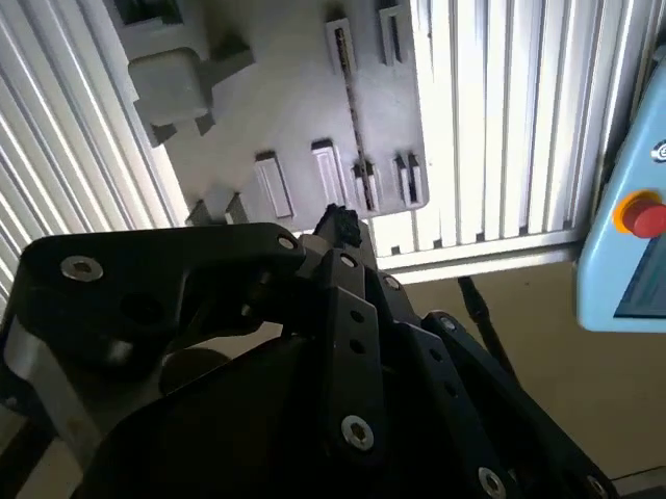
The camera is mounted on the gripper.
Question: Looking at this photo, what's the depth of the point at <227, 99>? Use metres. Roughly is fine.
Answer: Its depth is about 0.31 m.

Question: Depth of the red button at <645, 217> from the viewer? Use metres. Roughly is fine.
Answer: The depth is 0.31 m.

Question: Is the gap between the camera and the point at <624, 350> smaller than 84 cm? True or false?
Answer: False.

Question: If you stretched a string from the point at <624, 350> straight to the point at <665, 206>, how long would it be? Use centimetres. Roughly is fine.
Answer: Roughly 141 cm in a straight line.

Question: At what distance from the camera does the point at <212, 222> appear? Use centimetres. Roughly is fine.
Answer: 37 cm, roughly.

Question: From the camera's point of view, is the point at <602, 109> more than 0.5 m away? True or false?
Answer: False.

